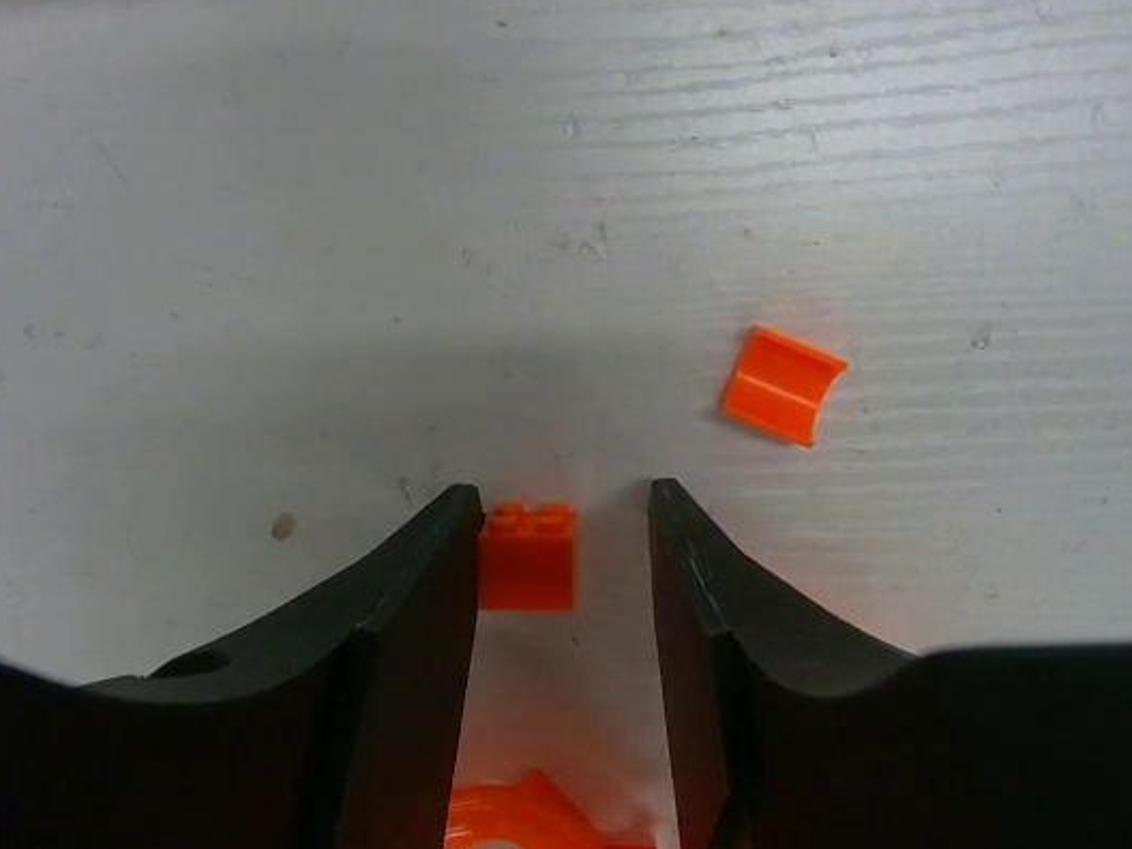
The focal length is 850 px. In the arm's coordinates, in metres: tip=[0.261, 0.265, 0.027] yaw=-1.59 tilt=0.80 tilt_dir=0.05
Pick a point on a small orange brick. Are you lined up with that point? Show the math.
Small orange brick: pixel (526, 554)
Going straight down, the gripper lands at: (565, 496)
Gap right in the picture ≈ -0.005 m
Gap up in the picture ≈ -0.008 m
Picture right, in the arm's axes = (cos(yaw), sin(yaw)) = (cos(-1.59), sin(-1.59)) = (-0.019, -1.000)
Picture up, in the arm's axes = (-sin(yaw), cos(yaw)) = (1.000, -0.019)
Move = gap right · picture right + gap up · picture up = -0.005 · (-0.019, -1.000) + (-0.008) · (1.000, -0.019) = (-0.008, 0.005) m
Target = tip + move = (0.261, 0.265) + (-0.008, 0.005) = (0.253, 0.270) m
Distance to move = √((-0.008)² + 0.005²) = 0.009 m
Lined up (within 0.02 m)? 0.009 < 0.02, so yes
